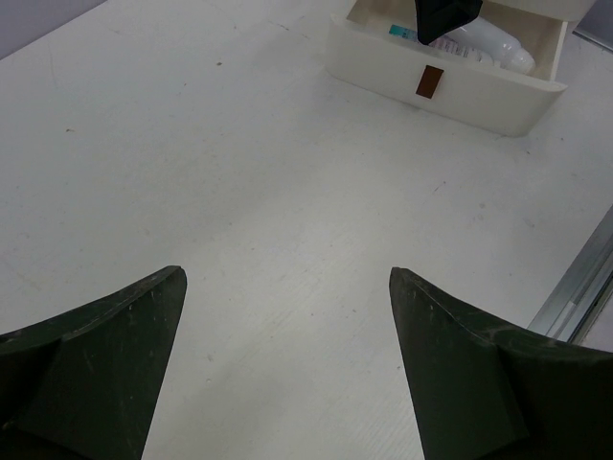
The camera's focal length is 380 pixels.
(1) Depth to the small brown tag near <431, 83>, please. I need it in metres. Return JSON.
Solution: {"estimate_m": 0.428}
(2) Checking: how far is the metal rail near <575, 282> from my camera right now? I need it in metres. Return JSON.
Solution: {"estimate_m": 0.381}
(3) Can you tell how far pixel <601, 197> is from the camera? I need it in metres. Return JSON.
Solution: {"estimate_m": 0.422}
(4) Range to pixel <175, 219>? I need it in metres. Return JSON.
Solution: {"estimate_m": 0.409}
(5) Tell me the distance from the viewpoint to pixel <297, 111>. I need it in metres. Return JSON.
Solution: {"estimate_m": 0.469}
